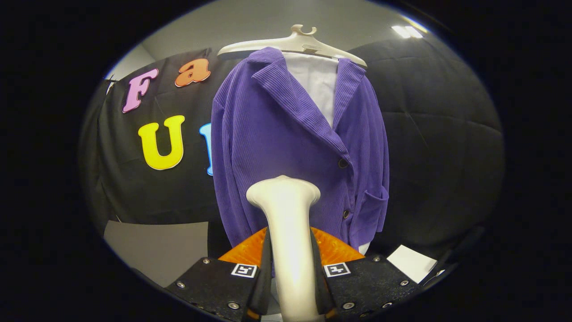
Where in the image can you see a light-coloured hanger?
[294,42]

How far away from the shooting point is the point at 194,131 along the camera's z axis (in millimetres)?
623

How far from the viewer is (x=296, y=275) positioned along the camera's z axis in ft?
0.251

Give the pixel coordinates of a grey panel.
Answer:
(157, 251)

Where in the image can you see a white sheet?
(414, 262)

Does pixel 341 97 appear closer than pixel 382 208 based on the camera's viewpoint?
Yes

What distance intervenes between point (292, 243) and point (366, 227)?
0.316m

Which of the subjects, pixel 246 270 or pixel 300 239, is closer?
pixel 246 270

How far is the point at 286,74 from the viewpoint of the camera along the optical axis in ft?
0.589

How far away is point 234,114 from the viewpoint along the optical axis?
0.193 meters

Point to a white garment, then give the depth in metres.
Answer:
(320, 84), 0.227 metres

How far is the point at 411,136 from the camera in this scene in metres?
0.463

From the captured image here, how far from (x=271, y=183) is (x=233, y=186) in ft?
0.292

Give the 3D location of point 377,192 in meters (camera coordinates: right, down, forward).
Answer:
(0.197, 0.064, 0.282)

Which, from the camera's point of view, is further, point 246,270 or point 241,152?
point 241,152

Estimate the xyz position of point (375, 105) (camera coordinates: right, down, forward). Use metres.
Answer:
(0.186, -0.154, 0.254)

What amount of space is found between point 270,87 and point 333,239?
220 mm

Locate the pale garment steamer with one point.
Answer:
[286, 223]

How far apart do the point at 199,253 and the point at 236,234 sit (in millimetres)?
91

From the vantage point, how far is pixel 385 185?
0.306m

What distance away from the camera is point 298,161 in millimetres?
234

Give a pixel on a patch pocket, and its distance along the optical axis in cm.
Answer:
(370, 210), 28.9 cm

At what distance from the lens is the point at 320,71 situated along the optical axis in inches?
8.72
